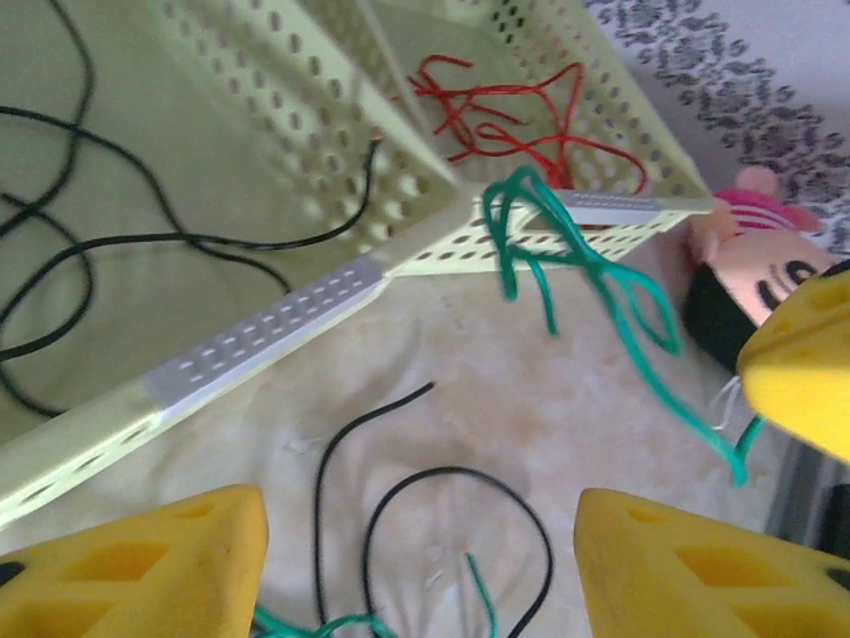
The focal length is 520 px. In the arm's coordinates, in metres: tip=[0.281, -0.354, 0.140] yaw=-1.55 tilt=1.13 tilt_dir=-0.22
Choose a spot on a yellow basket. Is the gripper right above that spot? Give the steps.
Yellow basket: pixel (518, 40)
Spot straight below the gripper: (260, 599)
Error right in the image ≈ 0.129 m
Error up in the image ≈ 0.423 m
Image right, in the arm's axes = (cos(yaw), sin(yaw)) = (cos(-1.55), sin(-1.55)) = (0.021, -1.000)
Image up, in the arm's axes = (-sin(yaw), cos(yaw)) = (1.000, 0.021)
Move = error right × image right + error up × image up = 0.129 × (0.021, -1.000) + 0.423 × (1.000, 0.021) = (0.426, -0.120) m
Target = tip + move = (0.281, -0.354) + (0.426, -0.120) = (0.707, -0.474) m
Length of the move = √(0.426² + (-0.120)²) = 0.443 m
Lined up (within 0.02 m)? 0.443 ≥ 0.02, so no
